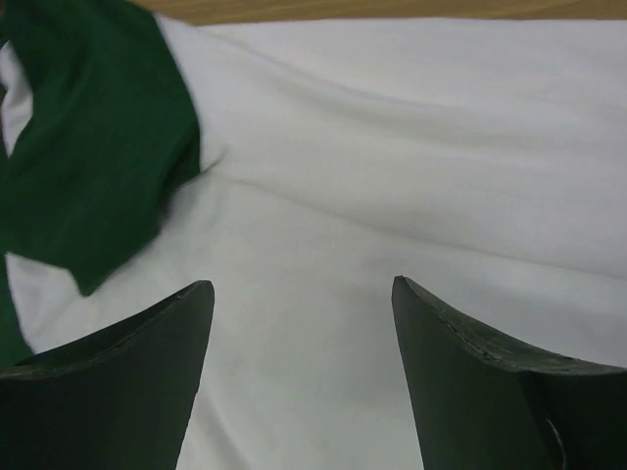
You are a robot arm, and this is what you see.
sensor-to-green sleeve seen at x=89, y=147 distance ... 0.286m.
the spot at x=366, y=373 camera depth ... 0.227m.
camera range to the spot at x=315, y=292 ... 0.239m.
